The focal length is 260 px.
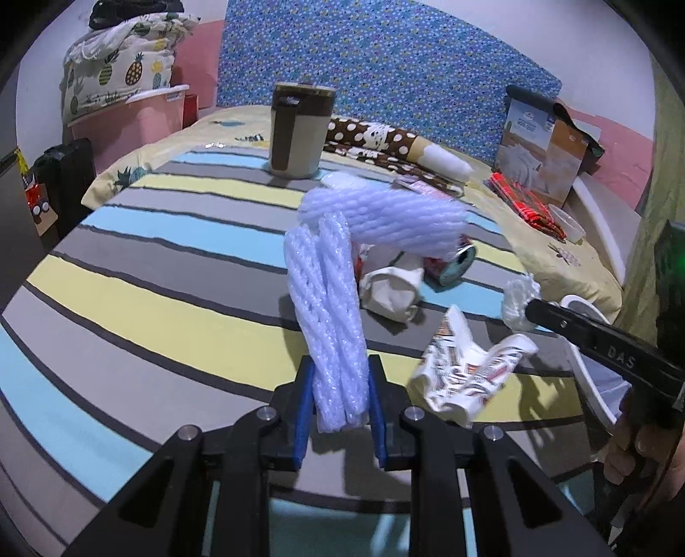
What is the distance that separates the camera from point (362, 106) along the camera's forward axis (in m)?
1.117

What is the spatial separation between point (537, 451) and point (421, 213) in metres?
0.194

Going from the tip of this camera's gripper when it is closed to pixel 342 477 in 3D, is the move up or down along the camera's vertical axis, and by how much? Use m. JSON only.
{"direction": "down", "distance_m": 0.057}

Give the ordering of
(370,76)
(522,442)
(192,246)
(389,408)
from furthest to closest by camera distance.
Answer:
(370,76) > (192,246) > (522,442) > (389,408)

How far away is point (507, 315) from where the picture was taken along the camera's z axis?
0.178 meters

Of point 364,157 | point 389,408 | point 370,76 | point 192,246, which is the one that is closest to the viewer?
point 389,408

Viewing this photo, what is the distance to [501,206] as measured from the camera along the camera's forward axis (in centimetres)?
73.9

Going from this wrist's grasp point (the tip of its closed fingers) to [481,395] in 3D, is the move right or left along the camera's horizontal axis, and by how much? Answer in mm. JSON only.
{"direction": "right", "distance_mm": 76}

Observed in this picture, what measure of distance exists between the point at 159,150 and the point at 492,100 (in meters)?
1.568

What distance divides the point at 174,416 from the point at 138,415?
2.3 centimetres

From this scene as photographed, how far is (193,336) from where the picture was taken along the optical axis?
148 mm

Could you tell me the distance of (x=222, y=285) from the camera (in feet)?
0.597

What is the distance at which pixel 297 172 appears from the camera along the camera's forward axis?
0.335 metres

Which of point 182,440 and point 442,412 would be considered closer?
point 182,440

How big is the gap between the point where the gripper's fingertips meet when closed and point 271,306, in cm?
7.2

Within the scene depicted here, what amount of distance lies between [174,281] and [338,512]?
187 millimetres

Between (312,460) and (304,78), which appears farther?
(304,78)

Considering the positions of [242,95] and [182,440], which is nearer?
[182,440]

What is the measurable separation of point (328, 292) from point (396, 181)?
0.694 ft

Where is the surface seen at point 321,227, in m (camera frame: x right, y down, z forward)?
(-0.009, -0.035, 0.133)

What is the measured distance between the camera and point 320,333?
0.114 metres

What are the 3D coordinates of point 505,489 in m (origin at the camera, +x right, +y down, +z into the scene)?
(0.041, 0.047, 0.041)

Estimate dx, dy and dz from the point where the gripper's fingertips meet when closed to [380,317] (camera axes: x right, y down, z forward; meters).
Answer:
(0.030, -0.019, 0.061)

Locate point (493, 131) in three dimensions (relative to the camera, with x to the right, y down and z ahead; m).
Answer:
(0.880, -0.937, 1.099)

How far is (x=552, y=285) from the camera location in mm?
569

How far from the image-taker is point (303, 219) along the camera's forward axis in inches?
6.98

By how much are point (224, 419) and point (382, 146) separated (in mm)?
766
